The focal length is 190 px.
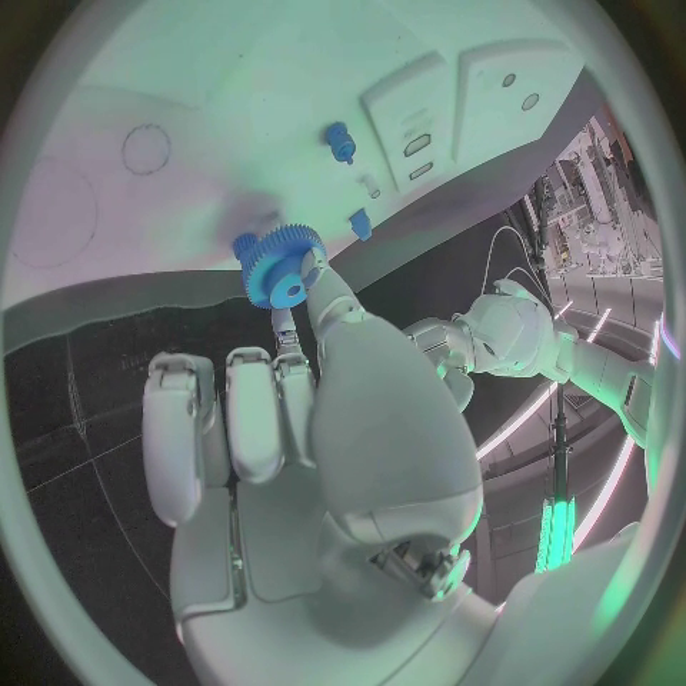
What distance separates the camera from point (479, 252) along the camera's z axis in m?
0.541

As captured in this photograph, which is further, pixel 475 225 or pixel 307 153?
pixel 475 225

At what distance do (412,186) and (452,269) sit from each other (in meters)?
0.525

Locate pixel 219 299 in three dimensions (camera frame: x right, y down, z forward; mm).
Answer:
(-150, -45, 219)

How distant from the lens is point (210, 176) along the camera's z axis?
0.079 metres

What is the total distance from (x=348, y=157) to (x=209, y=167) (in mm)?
79

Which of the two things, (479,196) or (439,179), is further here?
(479,196)

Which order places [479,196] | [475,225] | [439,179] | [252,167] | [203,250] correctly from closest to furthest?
[252,167], [203,250], [439,179], [479,196], [475,225]

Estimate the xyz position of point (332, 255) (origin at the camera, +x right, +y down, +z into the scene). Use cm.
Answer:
(-0.6, -10.7, 28.2)

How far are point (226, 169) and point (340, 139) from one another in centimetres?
6.7

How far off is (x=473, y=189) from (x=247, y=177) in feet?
1.101

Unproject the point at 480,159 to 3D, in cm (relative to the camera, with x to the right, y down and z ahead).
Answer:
(17.1, -17.4, 14.9)

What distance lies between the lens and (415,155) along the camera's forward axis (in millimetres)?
122

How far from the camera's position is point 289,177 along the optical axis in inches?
4.41

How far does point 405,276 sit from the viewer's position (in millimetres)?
627

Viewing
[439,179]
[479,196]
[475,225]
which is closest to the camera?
[439,179]

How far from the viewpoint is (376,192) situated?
0.471 feet

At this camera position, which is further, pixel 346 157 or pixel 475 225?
pixel 475 225

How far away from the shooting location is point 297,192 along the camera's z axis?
0.130 m

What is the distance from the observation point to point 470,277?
57.5cm

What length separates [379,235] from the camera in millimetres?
287

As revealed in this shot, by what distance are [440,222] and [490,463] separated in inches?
134.09

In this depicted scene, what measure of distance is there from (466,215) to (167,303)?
55.5 cm
